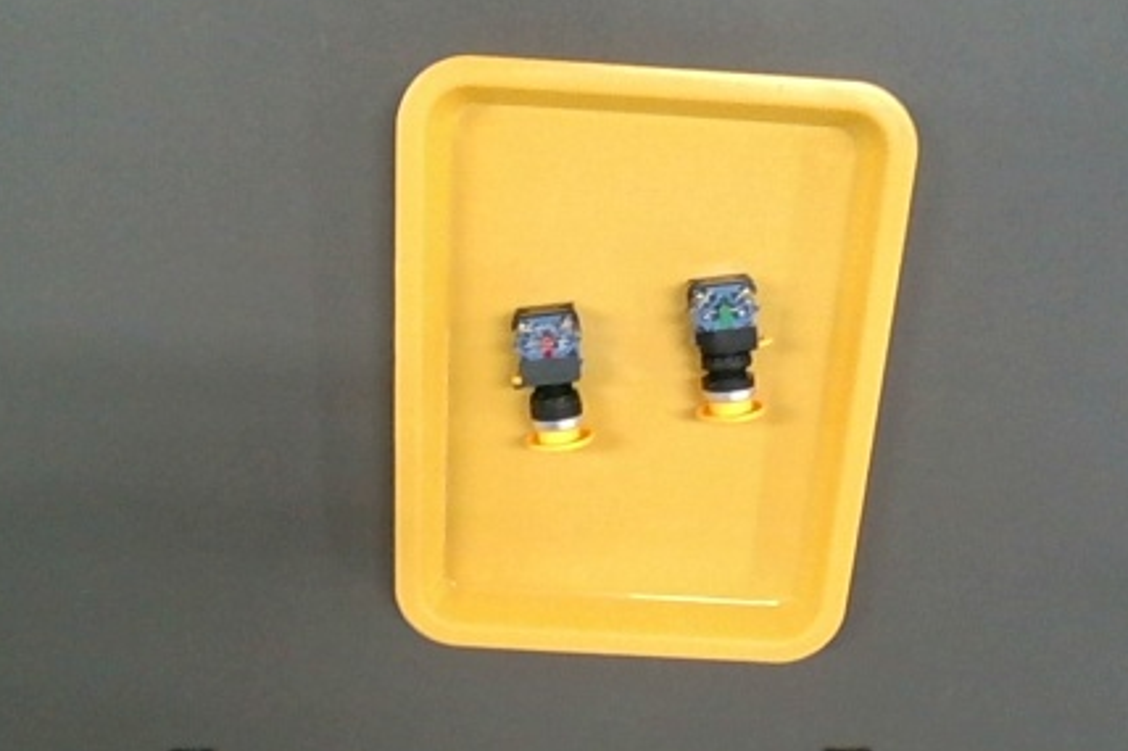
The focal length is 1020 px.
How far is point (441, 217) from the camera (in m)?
0.545
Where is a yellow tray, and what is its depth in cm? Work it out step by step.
Location: (557, 183)
Edge pixels: (627, 652), (661, 68)
Span in the image = √((661 − 627)² + (652 − 68)²) = 585 px
Actual span ≈ 33.0 cm
Depth = focal length × actual span ÷ span in the image = 1020 × 33.0 ÷ 585 = 57.5 cm
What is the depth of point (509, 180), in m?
0.547
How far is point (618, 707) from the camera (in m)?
0.655
